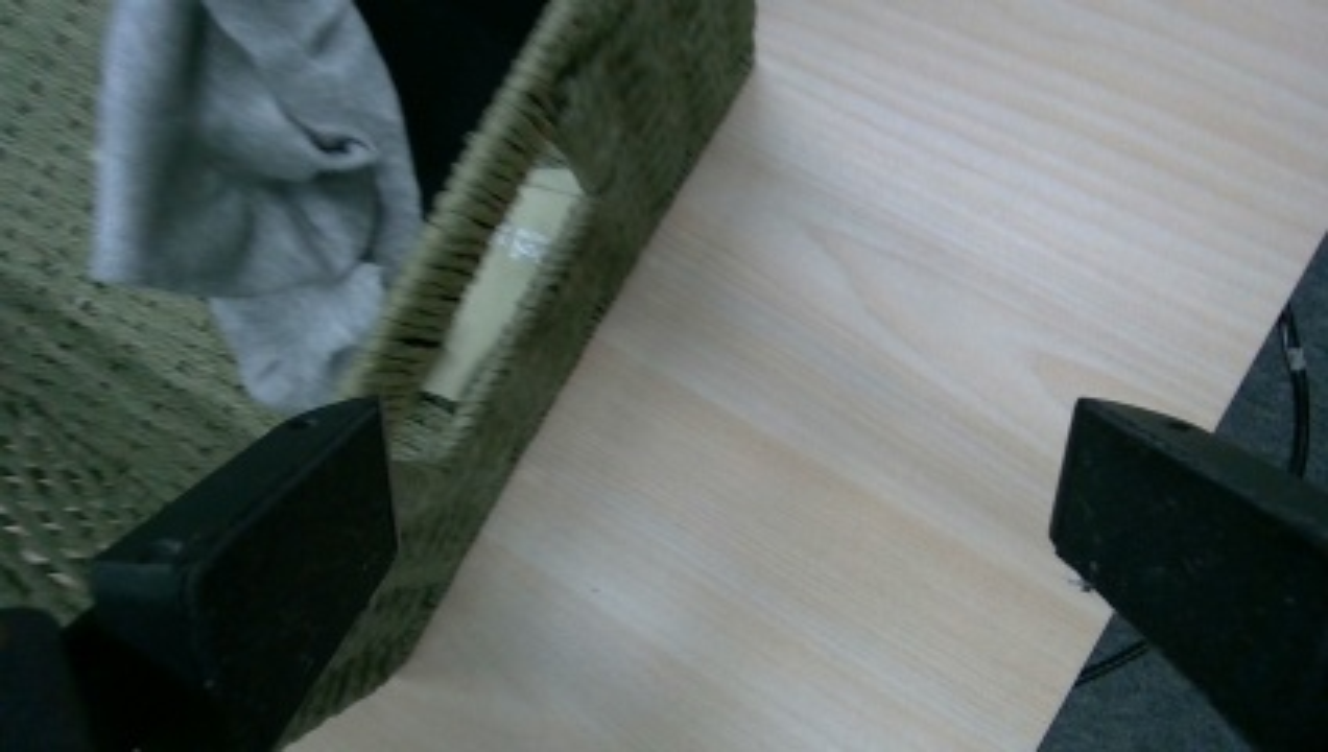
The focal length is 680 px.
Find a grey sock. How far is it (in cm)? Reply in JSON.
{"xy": [249, 173], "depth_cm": 18.5}
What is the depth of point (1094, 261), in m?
0.221
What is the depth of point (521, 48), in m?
0.239
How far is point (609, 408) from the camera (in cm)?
23.9
